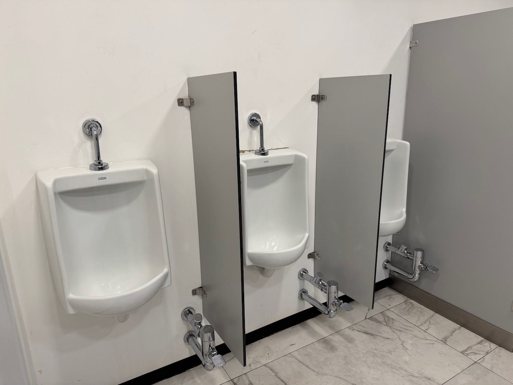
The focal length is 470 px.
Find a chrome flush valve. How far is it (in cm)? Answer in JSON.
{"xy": [324, 288], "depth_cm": 206.6}
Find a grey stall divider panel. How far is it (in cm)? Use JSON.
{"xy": [220, 205], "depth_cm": 162.9}
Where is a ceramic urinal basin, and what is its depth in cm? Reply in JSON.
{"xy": [105, 235], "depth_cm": 162.9}
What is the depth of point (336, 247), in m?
2.097
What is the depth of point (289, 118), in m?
1.957
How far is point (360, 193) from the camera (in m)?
1.930
